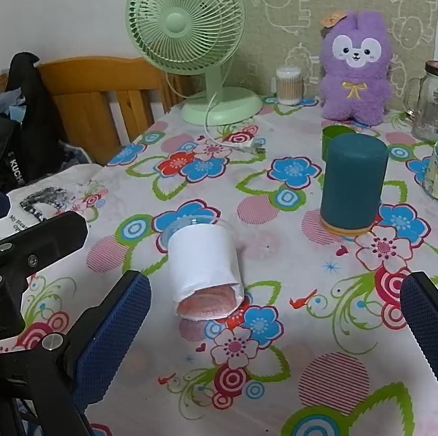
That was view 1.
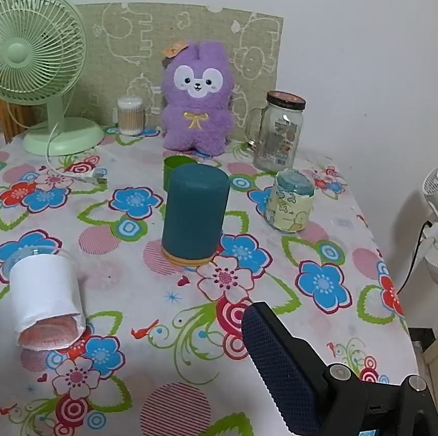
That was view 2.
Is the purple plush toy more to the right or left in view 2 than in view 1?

Left.

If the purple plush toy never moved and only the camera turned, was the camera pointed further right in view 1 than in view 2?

No.

